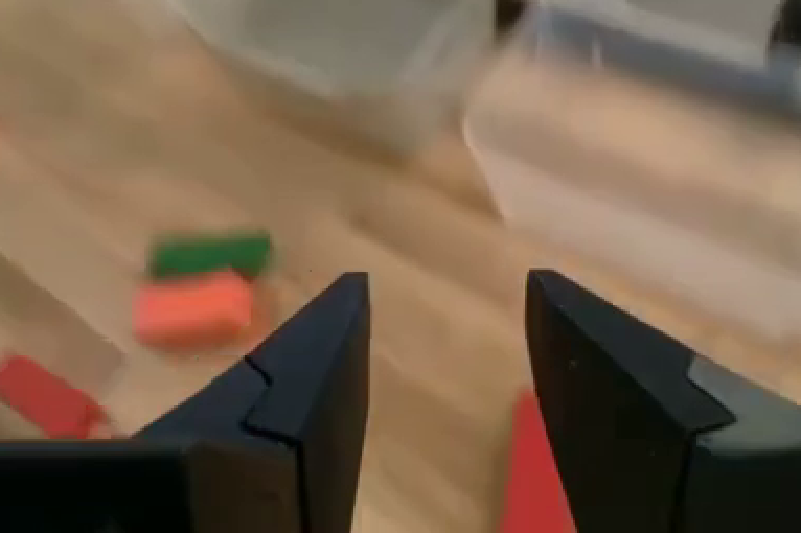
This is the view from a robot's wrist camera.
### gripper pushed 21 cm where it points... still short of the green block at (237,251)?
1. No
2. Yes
2.

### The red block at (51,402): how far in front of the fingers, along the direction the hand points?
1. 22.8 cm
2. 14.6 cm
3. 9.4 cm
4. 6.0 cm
1.

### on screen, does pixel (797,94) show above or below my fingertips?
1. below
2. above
2.

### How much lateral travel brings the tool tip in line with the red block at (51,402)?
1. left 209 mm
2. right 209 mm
1.

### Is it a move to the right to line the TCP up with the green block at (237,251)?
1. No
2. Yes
1.

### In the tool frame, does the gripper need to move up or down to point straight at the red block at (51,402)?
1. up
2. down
2.

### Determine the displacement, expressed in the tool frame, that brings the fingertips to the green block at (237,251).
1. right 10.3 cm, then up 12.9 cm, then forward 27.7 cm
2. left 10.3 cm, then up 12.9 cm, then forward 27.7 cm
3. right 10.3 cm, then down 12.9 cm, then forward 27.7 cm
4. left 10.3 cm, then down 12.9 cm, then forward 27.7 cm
4.

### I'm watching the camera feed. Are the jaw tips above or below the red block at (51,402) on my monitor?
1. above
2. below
1.

